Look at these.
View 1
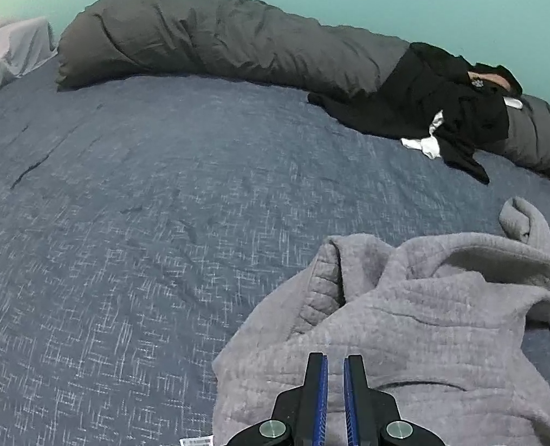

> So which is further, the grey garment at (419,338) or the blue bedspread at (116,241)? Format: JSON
{"value": "blue bedspread"}
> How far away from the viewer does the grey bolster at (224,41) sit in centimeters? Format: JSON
{"value_cm": 67.6}
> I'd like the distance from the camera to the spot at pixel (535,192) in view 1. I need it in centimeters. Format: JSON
{"value_cm": 68.8}
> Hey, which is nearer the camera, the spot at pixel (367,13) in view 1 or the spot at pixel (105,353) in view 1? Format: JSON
{"value": "spot at pixel (105,353) in view 1"}
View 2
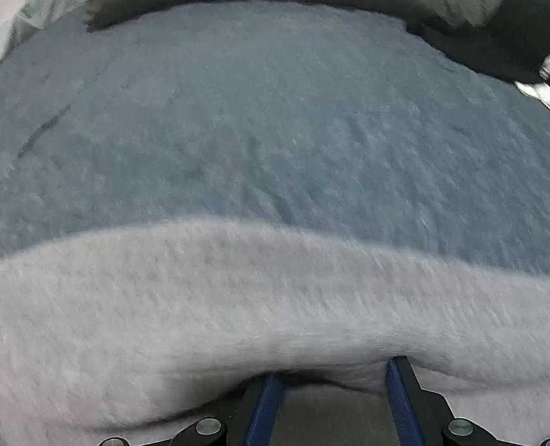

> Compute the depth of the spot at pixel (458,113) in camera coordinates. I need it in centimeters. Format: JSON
{"value_cm": 33.1}
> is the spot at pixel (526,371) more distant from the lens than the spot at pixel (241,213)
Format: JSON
{"value": false}
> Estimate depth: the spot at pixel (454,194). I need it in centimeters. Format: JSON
{"value_cm": 24.5}
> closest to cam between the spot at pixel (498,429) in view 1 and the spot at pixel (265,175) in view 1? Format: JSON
{"value": "spot at pixel (498,429) in view 1"}
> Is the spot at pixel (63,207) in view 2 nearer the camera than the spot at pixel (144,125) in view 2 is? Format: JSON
{"value": true}
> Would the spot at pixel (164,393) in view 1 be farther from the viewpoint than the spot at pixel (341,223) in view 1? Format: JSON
{"value": false}
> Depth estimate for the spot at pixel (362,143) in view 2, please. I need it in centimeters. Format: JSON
{"value_cm": 27.6}
